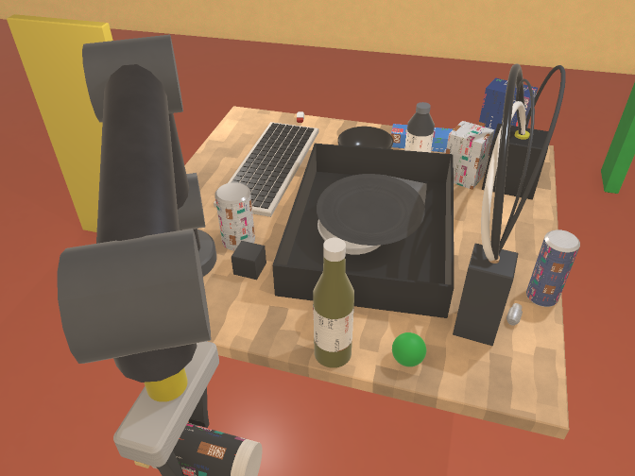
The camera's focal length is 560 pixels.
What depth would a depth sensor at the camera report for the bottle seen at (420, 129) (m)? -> 1.23
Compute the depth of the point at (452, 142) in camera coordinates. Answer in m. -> 1.20
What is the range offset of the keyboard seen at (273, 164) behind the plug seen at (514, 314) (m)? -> 0.35
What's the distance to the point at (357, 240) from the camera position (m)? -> 1.02
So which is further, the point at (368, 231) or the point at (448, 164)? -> point at (448, 164)
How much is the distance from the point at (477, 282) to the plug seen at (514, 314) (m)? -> 0.14
